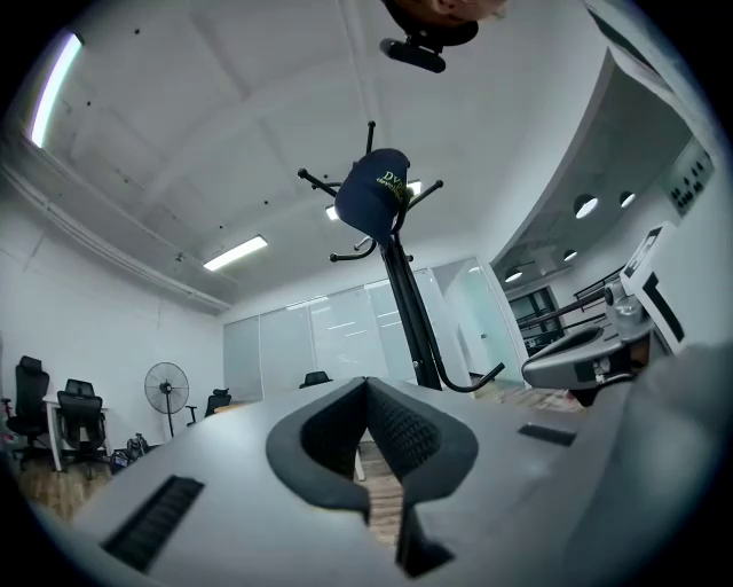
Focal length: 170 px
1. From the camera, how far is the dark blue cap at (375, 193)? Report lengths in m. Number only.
0.263
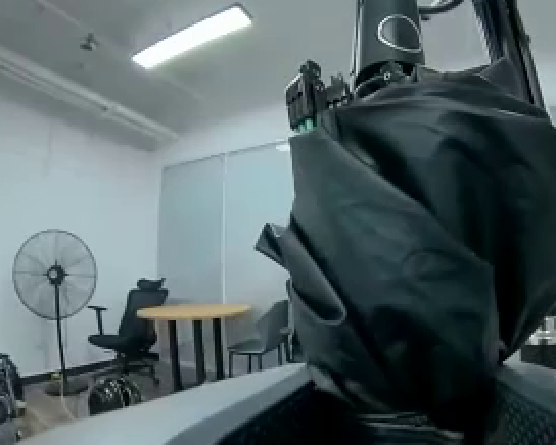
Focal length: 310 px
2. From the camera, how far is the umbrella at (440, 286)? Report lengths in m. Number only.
0.069
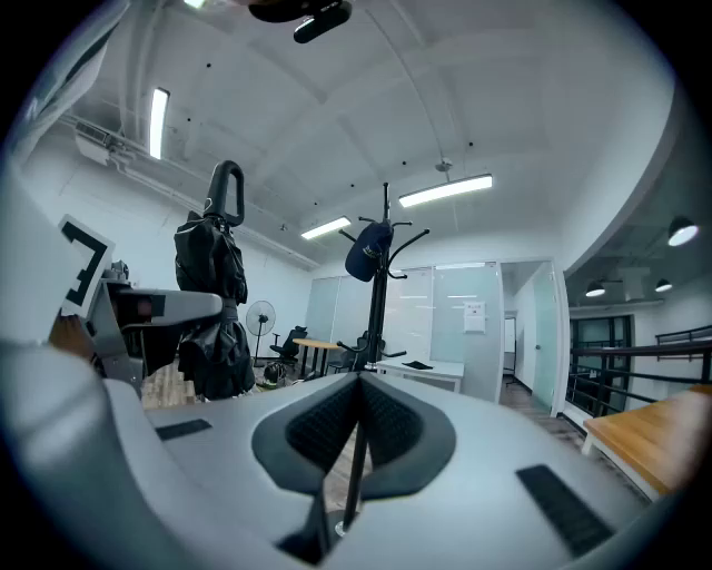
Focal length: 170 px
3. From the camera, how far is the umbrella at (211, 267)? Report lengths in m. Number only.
0.140
